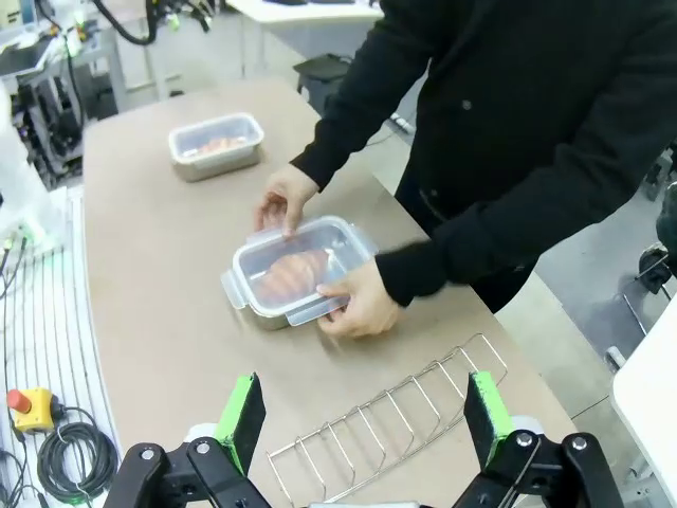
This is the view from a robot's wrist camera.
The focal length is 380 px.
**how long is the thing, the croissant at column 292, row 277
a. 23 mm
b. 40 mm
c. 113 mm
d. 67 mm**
c

